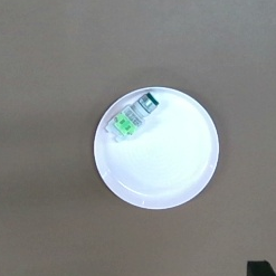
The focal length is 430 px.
From the image, the width of the white plate located at (x=174, y=169) is estimated at 184 millimetres.
The z-distance from the camera to the white plate located at (x=174, y=169) is 659 millimetres.
